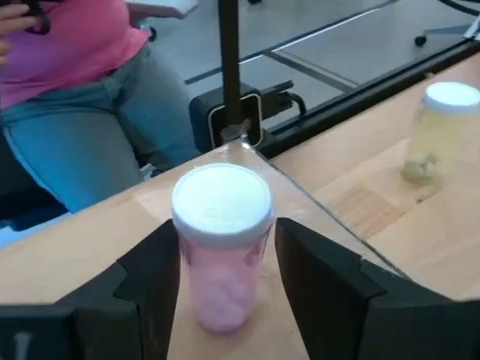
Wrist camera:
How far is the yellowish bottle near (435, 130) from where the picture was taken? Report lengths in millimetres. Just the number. 191
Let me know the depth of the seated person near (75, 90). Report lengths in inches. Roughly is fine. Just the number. 26
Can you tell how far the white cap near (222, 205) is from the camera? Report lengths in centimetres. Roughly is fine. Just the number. 9
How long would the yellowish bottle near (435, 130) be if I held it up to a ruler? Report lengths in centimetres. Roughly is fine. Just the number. 7
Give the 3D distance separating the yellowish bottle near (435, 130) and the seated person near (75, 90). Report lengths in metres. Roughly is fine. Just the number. 0.64
